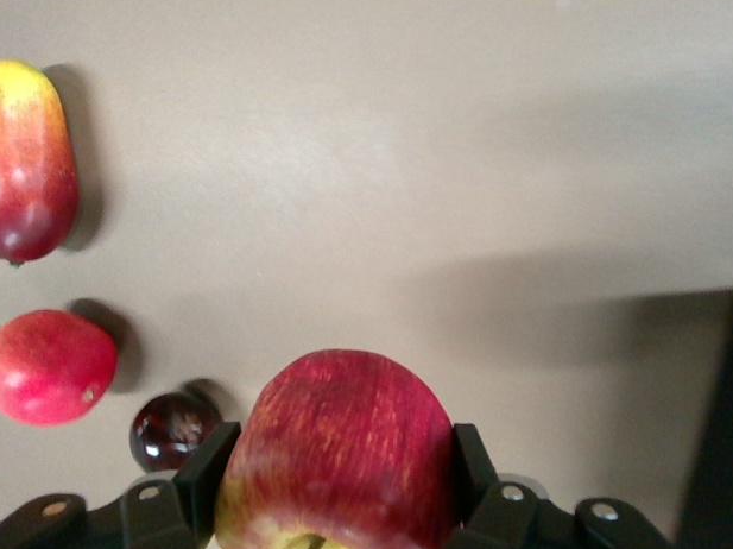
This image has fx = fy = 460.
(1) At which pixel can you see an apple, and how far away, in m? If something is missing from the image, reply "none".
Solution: (x=335, y=461), 0.11 m
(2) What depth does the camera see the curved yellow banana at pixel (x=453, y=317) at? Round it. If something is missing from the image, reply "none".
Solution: none
